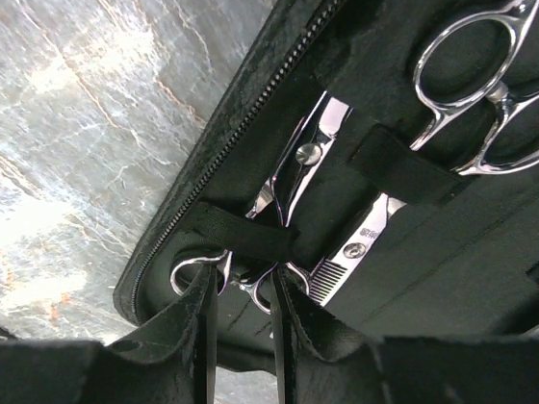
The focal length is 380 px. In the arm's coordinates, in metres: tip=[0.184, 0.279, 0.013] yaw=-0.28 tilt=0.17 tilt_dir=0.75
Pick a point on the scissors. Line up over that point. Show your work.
Scissors: pixel (516, 13)
Spot straight below the gripper: (247, 274)
Gap right in the image ≈ 0.060 m
Gap up in the image ≈ 0.094 m
Image right, in the arm's axes = (cos(yaw), sin(yaw)) = (cos(-0.28), sin(-0.28)) = (0.961, -0.276)
Image up, in the arm's axes = (-sin(yaw), cos(yaw)) = (0.276, 0.961)
Move = gap right * image right + gap up * image up = 0.060 * (0.961, -0.276) + 0.094 * (0.276, 0.961) = (0.084, 0.074) m
Target = tip + move = (0.184, 0.279) + (0.084, 0.074) = (0.268, 0.353) m
Distance to move = sqrt(0.084^2 + 0.074^2) = 0.112 m
Lined up already (within 0.02 m)? 0.112 >= 0.02, so no
